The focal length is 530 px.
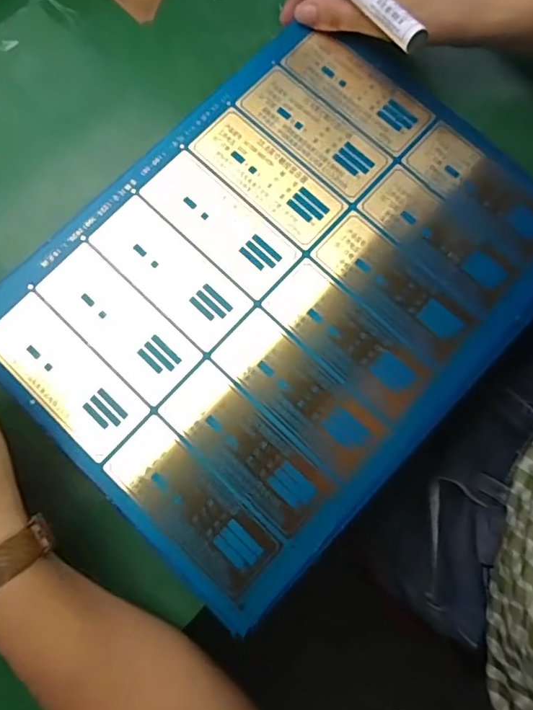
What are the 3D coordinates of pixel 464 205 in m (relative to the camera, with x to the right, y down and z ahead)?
(0.120, -0.092, 0.311)

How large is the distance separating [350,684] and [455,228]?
12.79 inches

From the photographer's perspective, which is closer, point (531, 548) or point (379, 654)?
point (531, 548)

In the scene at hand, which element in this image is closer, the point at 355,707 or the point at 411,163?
the point at 411,163

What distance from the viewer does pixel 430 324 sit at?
0.30 metres

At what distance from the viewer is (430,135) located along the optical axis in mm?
314

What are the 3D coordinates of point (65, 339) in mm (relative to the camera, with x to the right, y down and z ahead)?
(-114, -11, 304)

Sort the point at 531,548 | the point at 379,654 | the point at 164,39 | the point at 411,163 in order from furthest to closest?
the point at 379,654 → the point at 164,39 → the point at 411,163 → the point at 531,548

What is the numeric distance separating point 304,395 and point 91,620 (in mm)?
150

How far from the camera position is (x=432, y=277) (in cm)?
30.5

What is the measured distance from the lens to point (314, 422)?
29.5 cm

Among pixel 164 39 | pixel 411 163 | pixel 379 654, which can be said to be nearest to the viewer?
pixel 411 163

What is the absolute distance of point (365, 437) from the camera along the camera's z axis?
0.29 meters

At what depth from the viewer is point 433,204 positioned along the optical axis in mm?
310

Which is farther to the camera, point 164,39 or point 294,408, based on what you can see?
point 164,39

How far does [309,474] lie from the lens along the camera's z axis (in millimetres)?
291

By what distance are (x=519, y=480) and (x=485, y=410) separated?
83mm

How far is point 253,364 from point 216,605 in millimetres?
124

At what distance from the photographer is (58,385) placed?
0.30 m

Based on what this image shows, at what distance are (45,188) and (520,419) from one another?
379mm

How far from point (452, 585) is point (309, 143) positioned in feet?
1.15

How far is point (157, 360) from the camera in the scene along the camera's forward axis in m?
0.30

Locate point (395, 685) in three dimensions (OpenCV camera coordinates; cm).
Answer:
(9.5, 23.9, 41.0)
